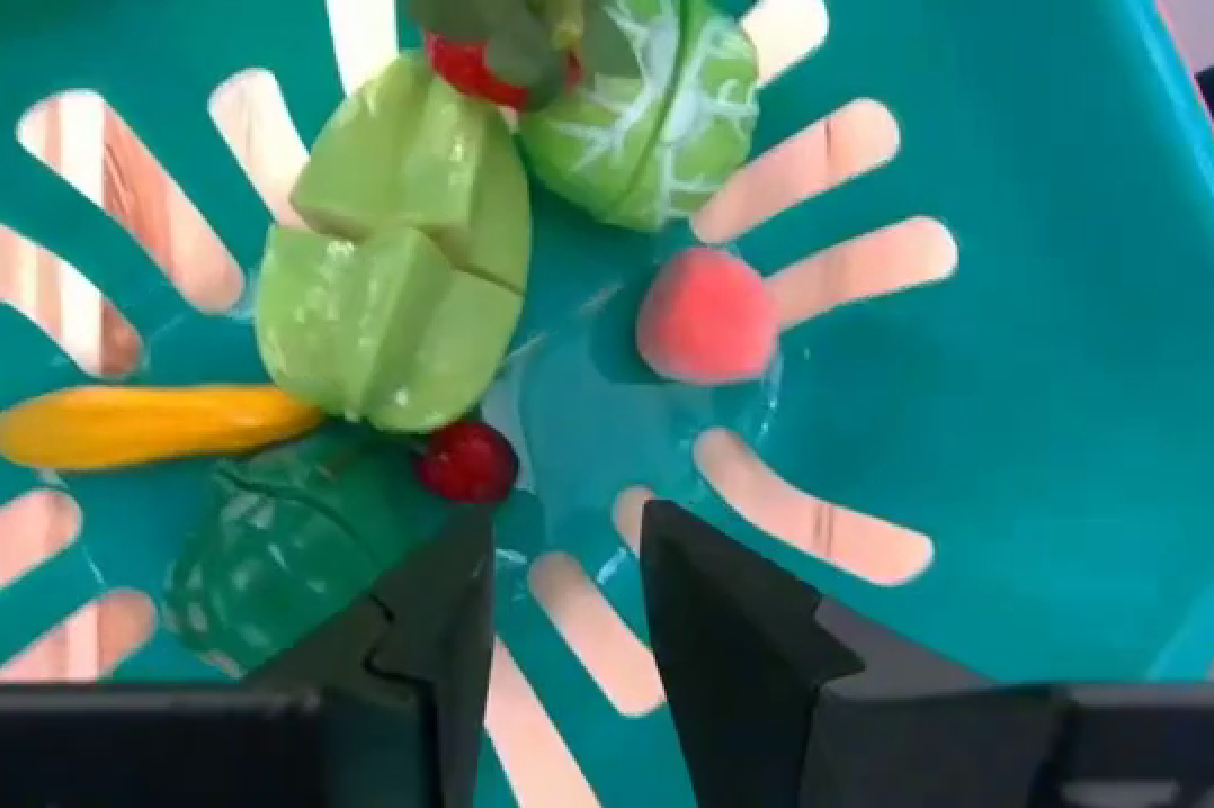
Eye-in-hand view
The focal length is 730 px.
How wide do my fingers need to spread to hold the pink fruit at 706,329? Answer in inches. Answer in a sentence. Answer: From the image, the width of the pink fruit at 706,329 is estimated at 1.2 inches.
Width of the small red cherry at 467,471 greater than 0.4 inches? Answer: yep
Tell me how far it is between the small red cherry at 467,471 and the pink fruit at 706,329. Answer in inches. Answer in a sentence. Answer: Between the small red cherry at 467,471 and the pink fruit at 706,329, the distance is 2.4 inches.
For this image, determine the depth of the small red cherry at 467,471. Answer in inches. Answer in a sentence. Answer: The distance between the camera and the small red cherry at 467,471 comes out to 6.2 inches.
